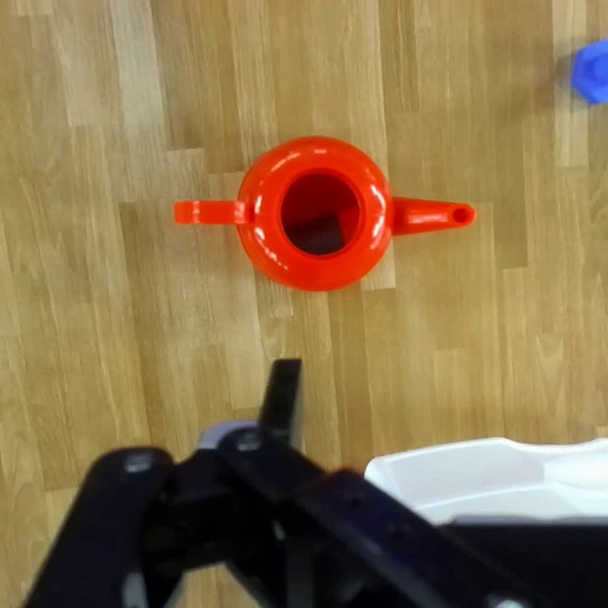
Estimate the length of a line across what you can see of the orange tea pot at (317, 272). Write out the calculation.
Real size ≈ 10.1 cm
Opposite edges: (287, 142), (359, 281)
Size in the image = √((359 - 287)² + (281 - 142)²) = 157 px
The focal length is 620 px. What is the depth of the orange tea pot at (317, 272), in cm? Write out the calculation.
Depth = focal length · real size / size in the image = 620 · 10.1 / 157 = 39.9 cm
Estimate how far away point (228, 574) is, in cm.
50.7
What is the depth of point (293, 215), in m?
0.411
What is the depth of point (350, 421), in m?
0.504
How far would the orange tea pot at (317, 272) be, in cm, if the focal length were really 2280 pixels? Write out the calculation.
Depth = focal length · real size / size in the image = 2280 · 10.1 / 157 = 146.7 cm
